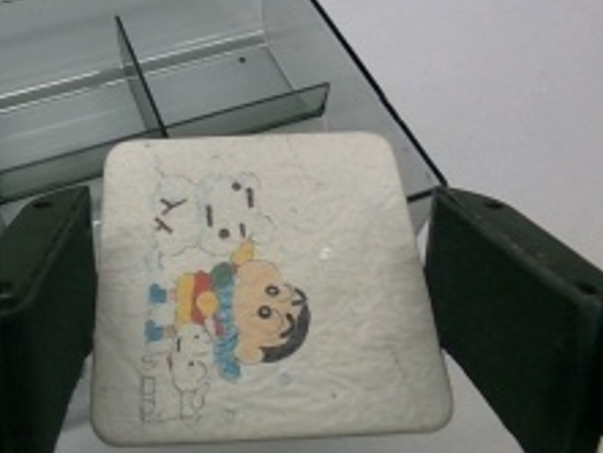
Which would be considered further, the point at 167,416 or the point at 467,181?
the point at 467,181

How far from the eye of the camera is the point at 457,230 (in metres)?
0.087

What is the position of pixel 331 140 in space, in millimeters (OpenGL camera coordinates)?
(5, 15, -103)

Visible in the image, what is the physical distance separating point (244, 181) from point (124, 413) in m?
0.040

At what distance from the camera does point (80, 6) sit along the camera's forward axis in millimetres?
202

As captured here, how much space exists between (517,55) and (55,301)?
0.245 metres

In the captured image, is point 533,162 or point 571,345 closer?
point 571,345

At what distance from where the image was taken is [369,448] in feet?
0.557

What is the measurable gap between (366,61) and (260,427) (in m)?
0.198

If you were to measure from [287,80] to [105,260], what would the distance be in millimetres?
162

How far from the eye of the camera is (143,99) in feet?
0.672

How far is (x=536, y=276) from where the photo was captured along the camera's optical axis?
74 millimetres

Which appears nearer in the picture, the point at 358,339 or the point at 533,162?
the point at 358,339

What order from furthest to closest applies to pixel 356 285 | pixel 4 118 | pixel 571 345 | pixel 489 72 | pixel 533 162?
pixel 489 72
pixel 533 162
pixel 4 118
pixel 356 285
pixel 571 345

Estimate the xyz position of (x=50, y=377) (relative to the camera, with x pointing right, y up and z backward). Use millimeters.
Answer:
(-30, -18, -69)

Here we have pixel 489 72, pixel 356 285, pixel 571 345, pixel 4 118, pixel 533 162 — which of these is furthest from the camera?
pixel 489 72

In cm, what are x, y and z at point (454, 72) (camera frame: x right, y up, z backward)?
(6.3, 6.5, -25.6)

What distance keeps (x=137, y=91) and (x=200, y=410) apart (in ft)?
0.518

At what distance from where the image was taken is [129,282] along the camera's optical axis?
8.9cm

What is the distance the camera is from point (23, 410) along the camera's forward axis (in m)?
0.063

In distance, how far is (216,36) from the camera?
0.241 meters

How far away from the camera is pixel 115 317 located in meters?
0.086

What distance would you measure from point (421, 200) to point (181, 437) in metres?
0.102
